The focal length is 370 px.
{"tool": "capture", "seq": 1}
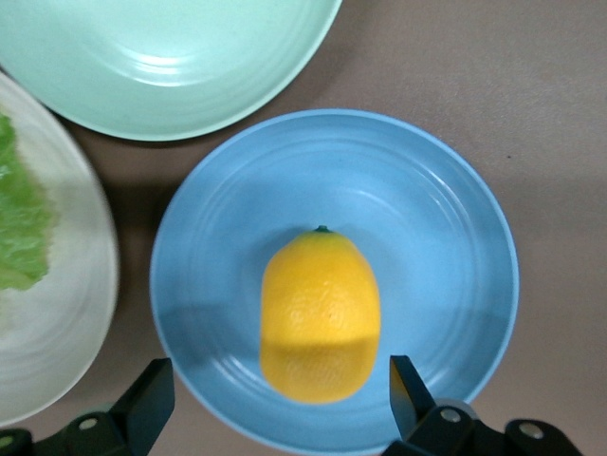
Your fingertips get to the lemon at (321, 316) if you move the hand 0.018 m to the right, 0.020 m up and 0.003 m forward.
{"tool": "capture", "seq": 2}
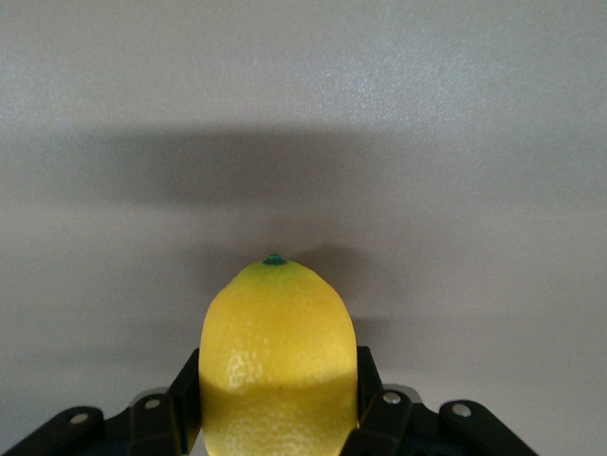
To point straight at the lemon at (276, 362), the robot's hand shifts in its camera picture up.
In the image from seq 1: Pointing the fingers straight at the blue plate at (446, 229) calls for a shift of 0.088 m to the right and 0.055 m up.
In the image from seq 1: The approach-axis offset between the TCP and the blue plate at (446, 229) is 0.043 m.
